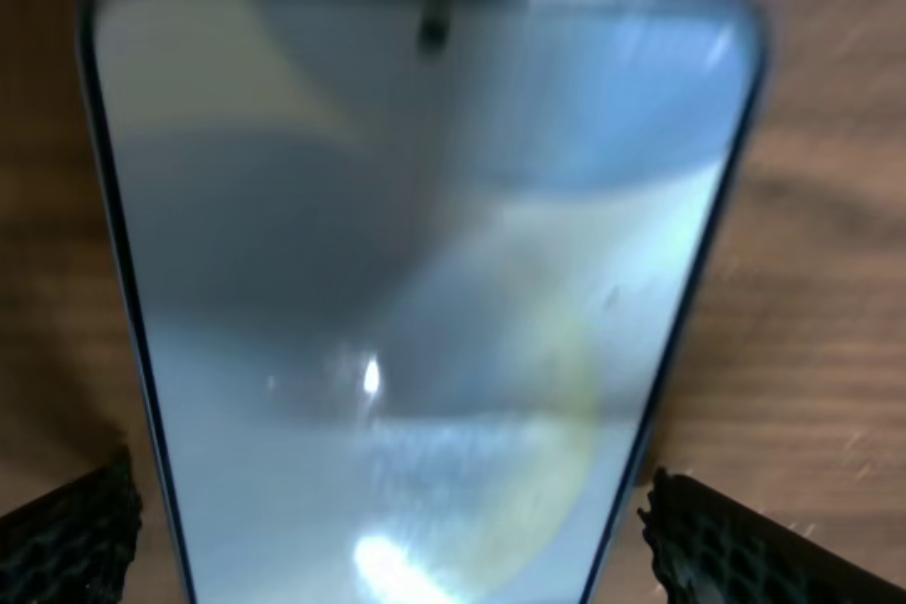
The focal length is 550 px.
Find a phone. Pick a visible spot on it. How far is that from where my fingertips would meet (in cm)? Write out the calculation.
Where the fingertips would meet: at (392, 496), depth ≈ 9.5 cm
Phone: at (416, 177), depth ≈ 7.5 cm
Ahead = object depth − fingertip depth = 7.5 − 9.5 = -2.0 cm
Right of the fingertips ≈ 0.4 cm
Down from the fingertips ≈ -5.1 cm
Total distance = √(ahead² + right² + down²) = √((-2.0)² + 0.4² + (-5.1)²) = 5.5 cm
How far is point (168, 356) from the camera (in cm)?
8.7
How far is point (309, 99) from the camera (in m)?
0.070
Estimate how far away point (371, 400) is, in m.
0.091
